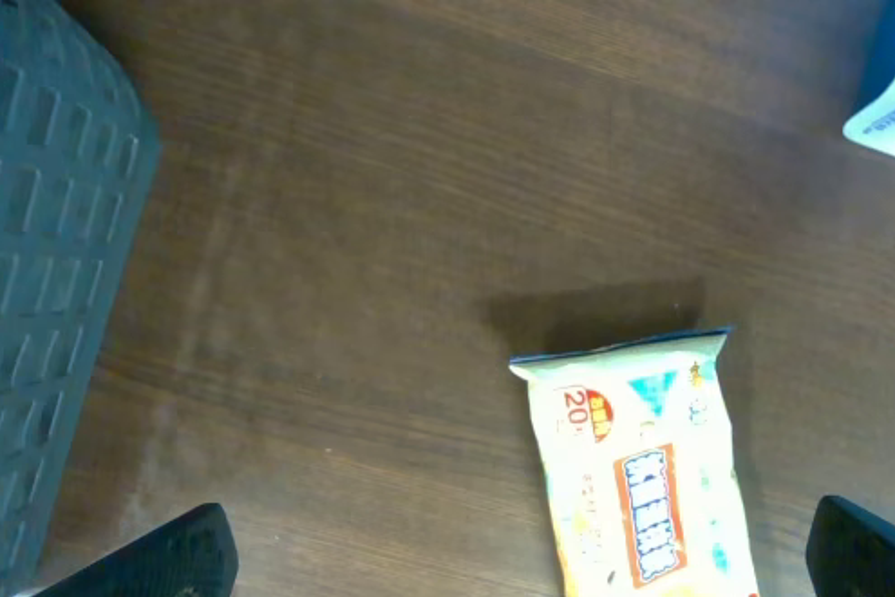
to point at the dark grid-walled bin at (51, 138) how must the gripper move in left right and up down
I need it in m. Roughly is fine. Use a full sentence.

To point right at the dark grid-walled bin at (51, 138), I need to shift 0.20 metres to the left and 0.04 metres up.

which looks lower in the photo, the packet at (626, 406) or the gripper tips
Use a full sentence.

In the photo, the gripper tips appear lower than the packet at (626, 406).

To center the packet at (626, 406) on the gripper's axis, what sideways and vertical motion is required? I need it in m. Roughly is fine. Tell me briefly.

Go 0.06 metres to the right and 0.12 metres down.

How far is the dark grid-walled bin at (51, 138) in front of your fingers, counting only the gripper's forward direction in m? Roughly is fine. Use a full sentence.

The axial distance from the jaws to the dark grid-walled bin at (51, 138) is 0.18 metres.

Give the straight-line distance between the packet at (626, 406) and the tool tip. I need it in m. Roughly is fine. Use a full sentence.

Right now, the packet at (626, 406) is 0.26 metres from the gripper tips.

